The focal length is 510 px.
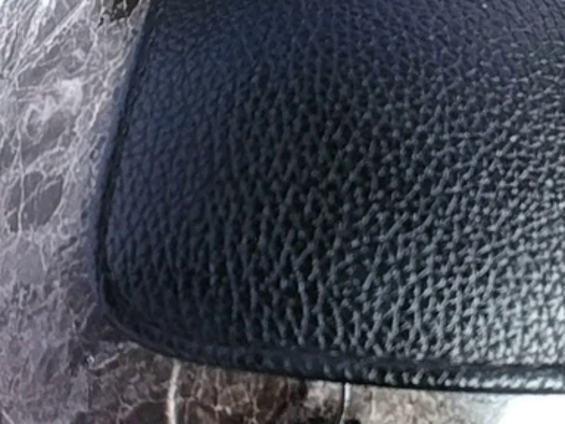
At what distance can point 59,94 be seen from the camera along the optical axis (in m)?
0.12

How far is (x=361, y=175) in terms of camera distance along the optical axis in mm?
69

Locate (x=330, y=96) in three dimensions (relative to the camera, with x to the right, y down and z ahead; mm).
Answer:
(7, -17, 73)

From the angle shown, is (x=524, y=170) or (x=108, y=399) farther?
(x=108, y=399)

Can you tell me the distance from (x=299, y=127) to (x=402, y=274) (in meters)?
0.03

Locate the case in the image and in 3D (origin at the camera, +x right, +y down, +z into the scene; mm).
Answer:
(475, 112), at (28, -14, 69)

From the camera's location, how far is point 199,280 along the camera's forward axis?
0.07 m

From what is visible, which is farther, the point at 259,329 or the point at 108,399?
the point at 108,399

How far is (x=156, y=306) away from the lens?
6.9 cm

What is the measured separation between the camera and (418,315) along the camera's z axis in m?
0.06

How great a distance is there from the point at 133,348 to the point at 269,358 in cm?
5.5

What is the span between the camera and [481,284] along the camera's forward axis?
0.06 m

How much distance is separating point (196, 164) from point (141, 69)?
20 millimetres

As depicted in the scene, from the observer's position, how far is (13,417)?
0.11 m

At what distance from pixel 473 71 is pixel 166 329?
0.06 m

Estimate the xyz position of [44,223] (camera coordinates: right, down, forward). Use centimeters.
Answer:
(-5.9, 0.4, 11.7)

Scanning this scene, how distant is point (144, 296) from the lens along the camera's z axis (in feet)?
0.23

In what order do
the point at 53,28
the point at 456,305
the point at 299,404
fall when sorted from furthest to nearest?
the point at 53,28, the point at 299,404, the point at 456,305
